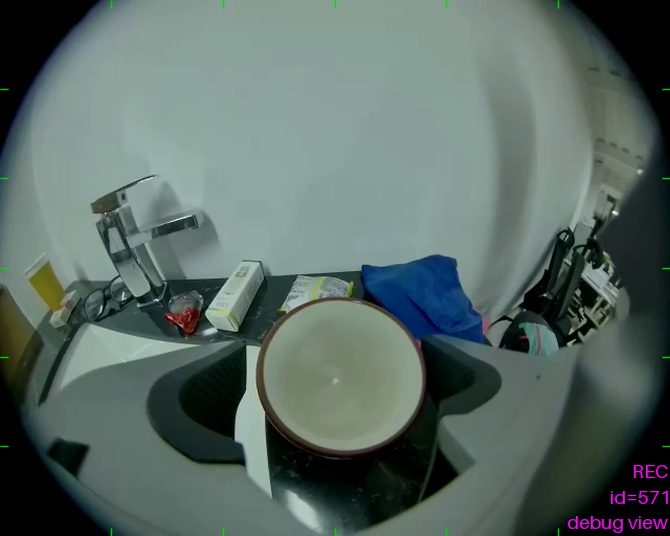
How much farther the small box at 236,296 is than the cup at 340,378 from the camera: 7.3 centimeters.
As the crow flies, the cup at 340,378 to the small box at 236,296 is 14.0 centimeters.
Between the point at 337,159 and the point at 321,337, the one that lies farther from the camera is the point at 337,159.
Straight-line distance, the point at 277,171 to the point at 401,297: 21.1 centimeters.
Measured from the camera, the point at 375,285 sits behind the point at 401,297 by 2.9 centimeters.
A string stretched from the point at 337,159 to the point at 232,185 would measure 13.7 centimeters.
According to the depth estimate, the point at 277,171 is 17.1 centimeters from the camera.
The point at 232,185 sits 16.5 centimeters from the camera.
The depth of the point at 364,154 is 18.2 centimeters.
